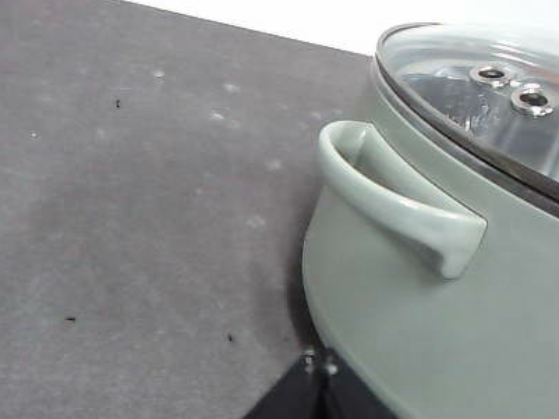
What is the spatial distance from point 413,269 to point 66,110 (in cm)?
32.3

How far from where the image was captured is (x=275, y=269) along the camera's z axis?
36.0 centimetres

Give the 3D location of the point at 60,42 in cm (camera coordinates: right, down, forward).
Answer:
(-18.8, -14.4, 57.0)

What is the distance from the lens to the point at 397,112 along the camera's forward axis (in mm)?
240

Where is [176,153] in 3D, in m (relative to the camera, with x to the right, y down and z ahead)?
(-0.072, -0.039, 0.450)

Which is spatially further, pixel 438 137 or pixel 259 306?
pixel 259 306

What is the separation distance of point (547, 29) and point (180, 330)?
725mm

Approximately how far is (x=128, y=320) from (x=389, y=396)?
127mm

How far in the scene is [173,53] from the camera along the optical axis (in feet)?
2.020

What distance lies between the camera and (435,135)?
220 millimetres

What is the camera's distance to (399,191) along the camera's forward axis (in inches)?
8.89

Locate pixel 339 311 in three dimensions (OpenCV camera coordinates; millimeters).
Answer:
(26, 44, 270)

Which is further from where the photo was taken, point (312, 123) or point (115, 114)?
point (312, 123)

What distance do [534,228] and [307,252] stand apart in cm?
13.1

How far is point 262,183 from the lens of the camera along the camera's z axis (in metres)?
0.444

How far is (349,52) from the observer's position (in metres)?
0.769

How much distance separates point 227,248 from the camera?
367 millimetres

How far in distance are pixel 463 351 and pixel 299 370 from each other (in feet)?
0.409

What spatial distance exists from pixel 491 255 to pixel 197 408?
138mm

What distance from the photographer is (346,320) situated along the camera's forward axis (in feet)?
0.871

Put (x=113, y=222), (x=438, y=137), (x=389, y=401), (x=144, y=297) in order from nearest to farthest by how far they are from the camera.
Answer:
(x=438, y=137) → (x=389, y=401) → (x=144, y=297) → (x=113, y=222)

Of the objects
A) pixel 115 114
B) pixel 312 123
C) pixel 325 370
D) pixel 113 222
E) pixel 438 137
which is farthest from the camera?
pixel 312 123

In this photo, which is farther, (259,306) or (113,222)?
(113,222)
